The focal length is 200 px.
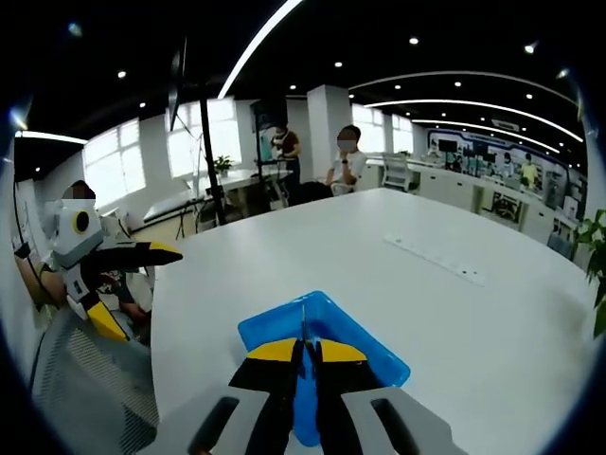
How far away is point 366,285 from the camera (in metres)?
0.349

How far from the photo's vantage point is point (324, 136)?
3.475m

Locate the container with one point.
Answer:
(360, 347)

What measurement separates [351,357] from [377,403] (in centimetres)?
3.3

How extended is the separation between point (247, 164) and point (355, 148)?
293.5 centimetres

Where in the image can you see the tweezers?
(304, 324)

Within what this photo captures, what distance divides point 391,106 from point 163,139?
589.9 centimetres

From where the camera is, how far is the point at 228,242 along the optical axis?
55.1 cm

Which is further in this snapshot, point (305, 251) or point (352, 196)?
point (352, 196)

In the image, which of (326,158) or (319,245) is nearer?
(319,245)

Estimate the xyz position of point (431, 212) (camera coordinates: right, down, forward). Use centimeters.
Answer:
(50.2, -11.2, 68.9)

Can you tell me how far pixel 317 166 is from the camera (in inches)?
157.19

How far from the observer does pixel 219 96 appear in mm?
2999

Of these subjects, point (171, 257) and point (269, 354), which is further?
point (171, 257)

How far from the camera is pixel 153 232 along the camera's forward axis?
2.918 m

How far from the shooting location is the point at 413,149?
18.898 ft

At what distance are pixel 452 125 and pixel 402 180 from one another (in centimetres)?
457.0

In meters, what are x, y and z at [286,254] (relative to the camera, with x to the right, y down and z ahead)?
(-0.047, 0.033, 0.470)

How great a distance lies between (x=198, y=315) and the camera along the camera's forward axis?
293 mm
